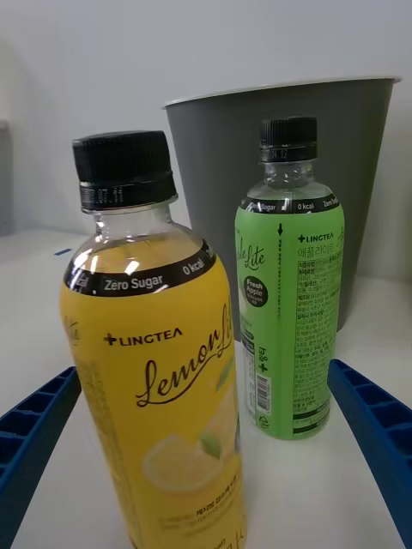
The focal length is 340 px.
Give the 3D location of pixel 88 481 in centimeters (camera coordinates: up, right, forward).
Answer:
(-13.7, -7.7, 22.1)

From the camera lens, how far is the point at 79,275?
0.11 metres

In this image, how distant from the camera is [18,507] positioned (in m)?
0.09

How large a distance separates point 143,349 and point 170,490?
67 mm

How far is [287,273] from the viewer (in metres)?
0.18

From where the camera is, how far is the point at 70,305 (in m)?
0.11

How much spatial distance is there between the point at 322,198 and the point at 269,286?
0.178ft

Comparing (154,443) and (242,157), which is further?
(242,157)

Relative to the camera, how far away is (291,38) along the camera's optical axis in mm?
393

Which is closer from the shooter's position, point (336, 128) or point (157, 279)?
point (157, 279)

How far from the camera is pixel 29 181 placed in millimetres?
801

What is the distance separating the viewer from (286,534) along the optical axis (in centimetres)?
18.2

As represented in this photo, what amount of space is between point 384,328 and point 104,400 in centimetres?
31.8

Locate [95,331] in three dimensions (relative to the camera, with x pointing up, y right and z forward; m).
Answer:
(-0.017, -0.033, 0.102)

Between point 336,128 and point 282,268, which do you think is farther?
point 336,128

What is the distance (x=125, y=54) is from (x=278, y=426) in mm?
567

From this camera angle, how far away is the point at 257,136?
242 millimetres
